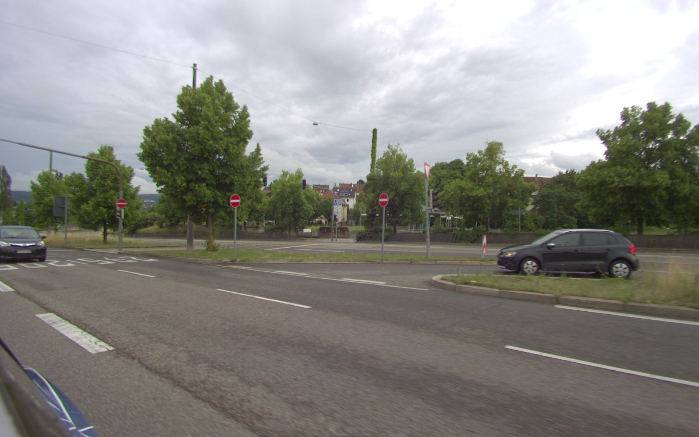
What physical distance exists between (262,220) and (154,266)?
130 feet

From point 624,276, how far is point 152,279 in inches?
505

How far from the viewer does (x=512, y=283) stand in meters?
8.53

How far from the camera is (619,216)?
24784 mm

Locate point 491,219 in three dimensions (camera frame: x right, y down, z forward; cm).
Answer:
(1331, 18, 3280)

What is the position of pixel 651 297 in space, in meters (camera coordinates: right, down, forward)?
(5.83, 1.48, 6.89)

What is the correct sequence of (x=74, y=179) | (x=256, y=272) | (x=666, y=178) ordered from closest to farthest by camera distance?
(x=256, y=272) → (x=666, y=178) → (x=74, y=179)

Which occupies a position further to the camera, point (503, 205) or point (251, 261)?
point (503, 205)

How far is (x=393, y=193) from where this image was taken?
114ft

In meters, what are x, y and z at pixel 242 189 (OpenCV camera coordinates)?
(-5.67, -1.50, 20.22)

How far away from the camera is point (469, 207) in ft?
100

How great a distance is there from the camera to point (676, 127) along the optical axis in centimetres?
2323

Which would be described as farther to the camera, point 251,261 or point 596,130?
point 596,130

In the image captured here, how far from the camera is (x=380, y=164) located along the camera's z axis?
36.0 m

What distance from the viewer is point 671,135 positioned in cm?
2273

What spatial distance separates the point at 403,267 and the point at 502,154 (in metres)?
21.7

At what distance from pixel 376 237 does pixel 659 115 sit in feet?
75.9

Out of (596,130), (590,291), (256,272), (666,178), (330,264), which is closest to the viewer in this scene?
(590,291)

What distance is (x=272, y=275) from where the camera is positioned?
1177 cm

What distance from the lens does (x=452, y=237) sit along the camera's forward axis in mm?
31554

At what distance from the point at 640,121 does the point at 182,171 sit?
2878 centimetres

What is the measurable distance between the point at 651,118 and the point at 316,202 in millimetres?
34239

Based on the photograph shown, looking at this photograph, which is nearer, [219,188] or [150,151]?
[150,151]
